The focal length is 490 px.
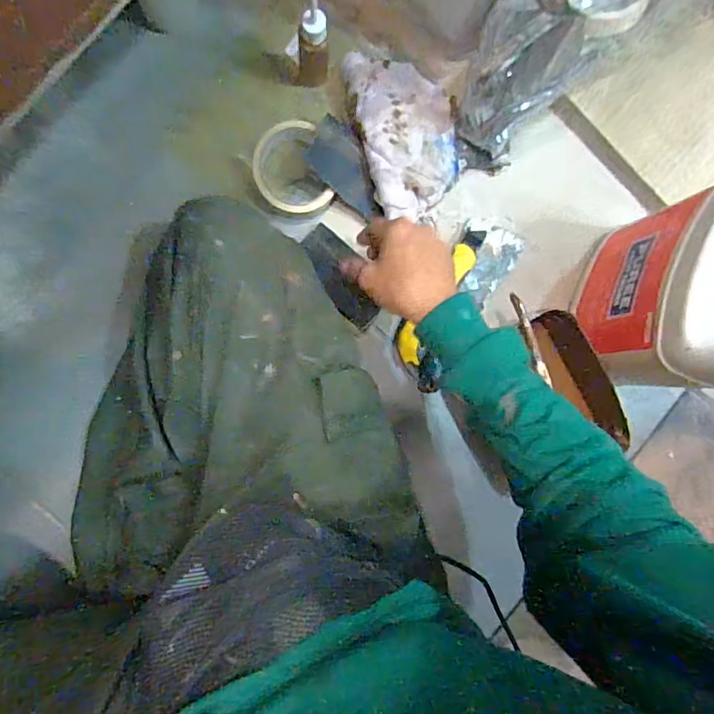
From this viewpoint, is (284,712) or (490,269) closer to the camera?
(284,712)

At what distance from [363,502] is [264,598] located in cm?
11.1

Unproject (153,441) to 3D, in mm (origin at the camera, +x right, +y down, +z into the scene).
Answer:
(-197, 83, 450)

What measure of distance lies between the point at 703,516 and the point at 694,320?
1.064 ft

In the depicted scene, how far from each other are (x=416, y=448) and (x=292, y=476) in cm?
22.6

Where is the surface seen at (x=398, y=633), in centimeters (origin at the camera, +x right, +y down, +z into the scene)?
(3.1, 21.1, 35.9)

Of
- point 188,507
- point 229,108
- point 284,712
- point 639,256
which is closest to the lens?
point 284,712

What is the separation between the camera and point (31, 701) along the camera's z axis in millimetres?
323

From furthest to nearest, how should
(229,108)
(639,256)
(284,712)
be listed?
1. (229,108)
2. (639,256)
3. (284,712)

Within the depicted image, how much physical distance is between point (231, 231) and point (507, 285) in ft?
1.070

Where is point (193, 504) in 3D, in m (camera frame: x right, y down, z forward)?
(-0.149, 0.134, 0.421)

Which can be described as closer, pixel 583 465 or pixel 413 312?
pixel 583 465

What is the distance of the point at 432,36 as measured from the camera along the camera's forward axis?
57.3 centimetres

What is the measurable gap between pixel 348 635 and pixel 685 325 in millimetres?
367

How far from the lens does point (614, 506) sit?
1.121ft

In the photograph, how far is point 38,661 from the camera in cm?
34.4

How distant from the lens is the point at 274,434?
0.414 metres

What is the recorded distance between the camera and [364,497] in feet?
1.353

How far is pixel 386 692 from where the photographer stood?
0.338m

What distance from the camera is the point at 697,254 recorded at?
1.437 feet

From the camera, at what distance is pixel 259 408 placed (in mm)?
417

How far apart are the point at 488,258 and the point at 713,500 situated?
0.410 m
